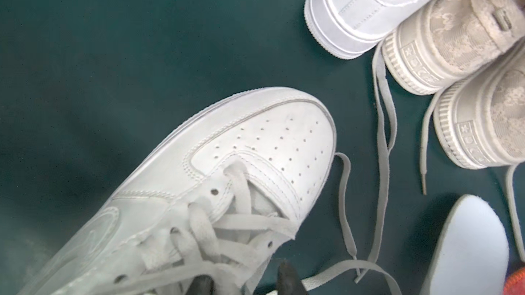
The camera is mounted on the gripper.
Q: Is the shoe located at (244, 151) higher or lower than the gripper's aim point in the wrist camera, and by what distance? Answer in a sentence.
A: According to the wrist camera, the shoe located at (244, 151) sits relative to the claw's center line at 1.9 cm up.
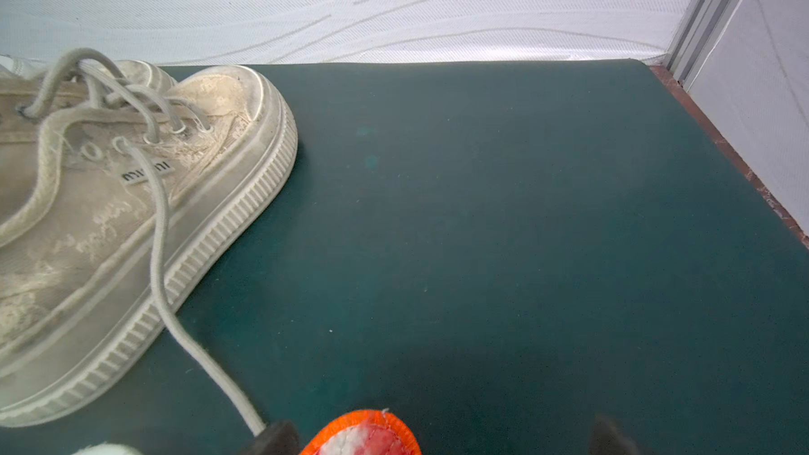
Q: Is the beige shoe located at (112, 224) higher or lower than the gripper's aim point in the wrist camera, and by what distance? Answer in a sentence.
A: According to the wrist camera, the beige shoe located at (112, 224) sits relative to the claw's center line at 3.8 cm up.
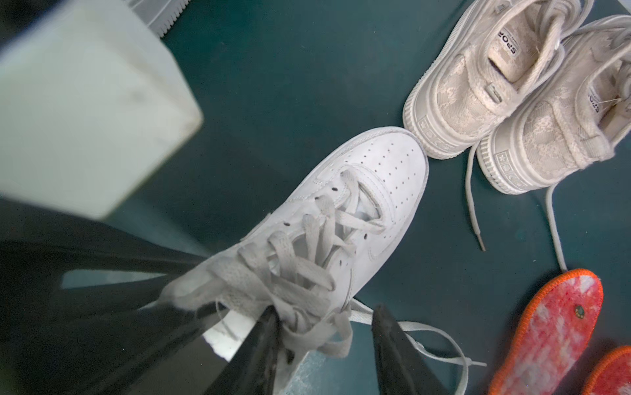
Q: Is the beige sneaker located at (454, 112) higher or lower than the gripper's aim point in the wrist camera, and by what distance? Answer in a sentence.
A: According to the wrist camera, the beige sneaker located at (454, 112) sits relative to the claw's center line at 6.2 cm up.
